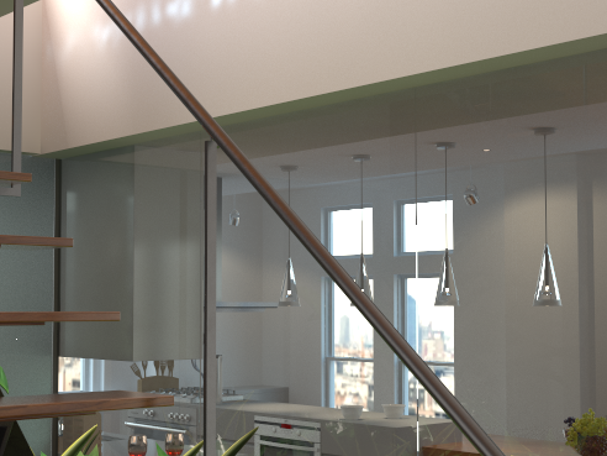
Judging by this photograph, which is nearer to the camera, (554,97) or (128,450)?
(554,97)

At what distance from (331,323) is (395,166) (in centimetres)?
62

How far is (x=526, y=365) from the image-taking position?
330cm

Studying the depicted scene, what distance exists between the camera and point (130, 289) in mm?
4926

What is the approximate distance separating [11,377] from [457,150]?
2713 millimetres

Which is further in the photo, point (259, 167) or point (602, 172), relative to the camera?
point (259, 167)

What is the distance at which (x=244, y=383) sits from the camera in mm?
4291

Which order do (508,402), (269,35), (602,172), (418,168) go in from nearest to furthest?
(602,172)
(508,402)
(418,168)
(269,35)

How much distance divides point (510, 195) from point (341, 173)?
76 cm

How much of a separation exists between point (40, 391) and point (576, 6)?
132 inches

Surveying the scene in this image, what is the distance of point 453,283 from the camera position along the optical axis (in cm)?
353

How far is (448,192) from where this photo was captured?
11.7 feet

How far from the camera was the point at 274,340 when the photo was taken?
417 cm

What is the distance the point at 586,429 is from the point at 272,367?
1.39 metres

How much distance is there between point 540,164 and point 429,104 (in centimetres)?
50

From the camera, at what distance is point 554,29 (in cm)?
311

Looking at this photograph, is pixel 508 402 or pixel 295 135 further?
pixel 295 135

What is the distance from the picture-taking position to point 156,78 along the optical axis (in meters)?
4.59

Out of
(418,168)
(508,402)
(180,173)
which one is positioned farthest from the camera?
(180,173)

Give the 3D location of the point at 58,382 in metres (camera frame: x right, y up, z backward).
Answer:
(-1.20, -0.76, -5.36)

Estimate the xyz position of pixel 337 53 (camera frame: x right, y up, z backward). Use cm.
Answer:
(12, 60, -377)

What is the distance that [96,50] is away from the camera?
495 cm

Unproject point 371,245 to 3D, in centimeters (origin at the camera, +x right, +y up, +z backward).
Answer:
(24, -6, -381)
